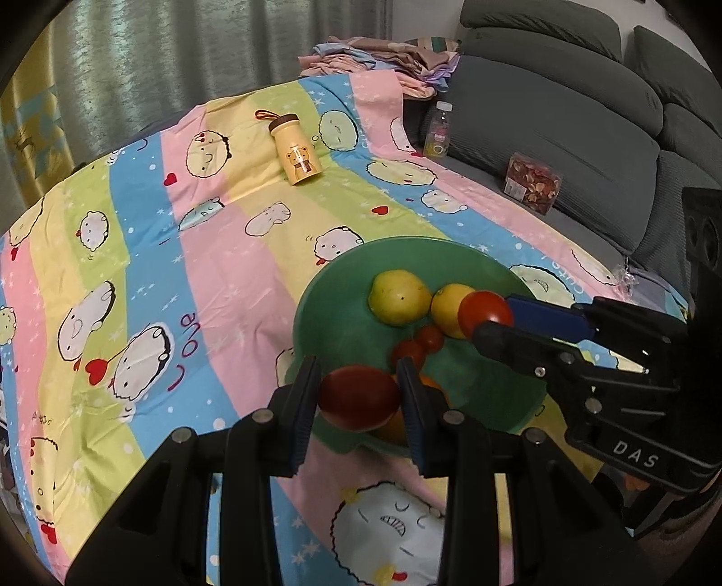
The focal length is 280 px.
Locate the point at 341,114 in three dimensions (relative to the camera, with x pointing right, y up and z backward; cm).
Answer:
(-4.8, 42.4, -55.0)

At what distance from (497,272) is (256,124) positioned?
512 millimetres

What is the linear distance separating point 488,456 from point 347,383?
0.192 feet

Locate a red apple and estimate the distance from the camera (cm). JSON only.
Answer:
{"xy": [359, 397], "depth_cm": 9.8}

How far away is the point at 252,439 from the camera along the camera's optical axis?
65mm

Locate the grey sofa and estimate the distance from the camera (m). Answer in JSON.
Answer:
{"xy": [564, 113], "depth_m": 0.429}

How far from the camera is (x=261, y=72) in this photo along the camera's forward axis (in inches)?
28.24

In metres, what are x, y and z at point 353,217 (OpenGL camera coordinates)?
(-0.013, 0.118, -0.413)

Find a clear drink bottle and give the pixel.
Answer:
(438, 131)

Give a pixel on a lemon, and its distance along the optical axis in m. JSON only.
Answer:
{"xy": [447, 307], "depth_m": 0.252}

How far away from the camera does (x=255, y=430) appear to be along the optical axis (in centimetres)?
6.8

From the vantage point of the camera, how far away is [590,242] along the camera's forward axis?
0.45 m

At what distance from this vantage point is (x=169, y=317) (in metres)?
0.28

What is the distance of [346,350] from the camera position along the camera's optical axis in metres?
0.26

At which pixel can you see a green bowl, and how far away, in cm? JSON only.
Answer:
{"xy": [334, 316], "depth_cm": 25.8}

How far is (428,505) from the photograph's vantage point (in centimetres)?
15.6

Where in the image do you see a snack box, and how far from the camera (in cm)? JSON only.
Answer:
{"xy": [533, 183], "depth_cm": 47.5}

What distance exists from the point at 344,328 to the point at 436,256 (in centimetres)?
11.8

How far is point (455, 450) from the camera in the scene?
0.216ft

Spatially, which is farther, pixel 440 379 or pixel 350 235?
pixel 350 235

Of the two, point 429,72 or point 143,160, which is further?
point 429,72

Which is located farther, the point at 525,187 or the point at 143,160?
the point at 525,187

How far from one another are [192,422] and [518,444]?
0.852ft
